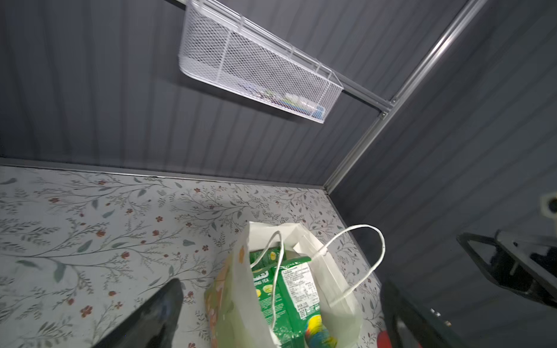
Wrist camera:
From the lens, the surface at 385,139 is about 84.6 cm away.
From the lens, the surface at 297,100 is about 55.3 cm away.
From the lens, the surface at 177,123 is about 58.1 cm away.
From the lens, the surface at 502,327 is about 52.7 cm away.
From the lens, the surface at 64,311 is about 34.8 cm away.
From the lens, the surface at 390,179 is about 81.1 cm away.
